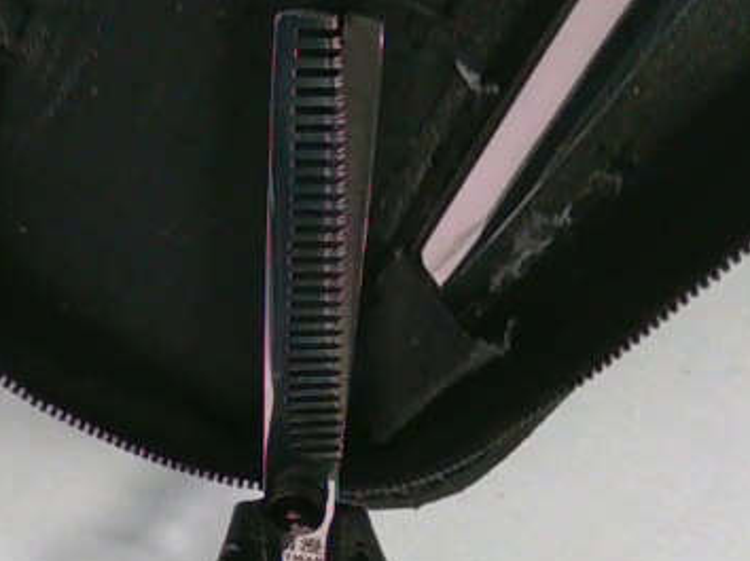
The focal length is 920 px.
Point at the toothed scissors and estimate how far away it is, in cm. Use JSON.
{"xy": [320, 214], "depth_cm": 11.4}
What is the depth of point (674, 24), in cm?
10.1
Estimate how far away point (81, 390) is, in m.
0.143
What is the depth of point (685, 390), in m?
0.146
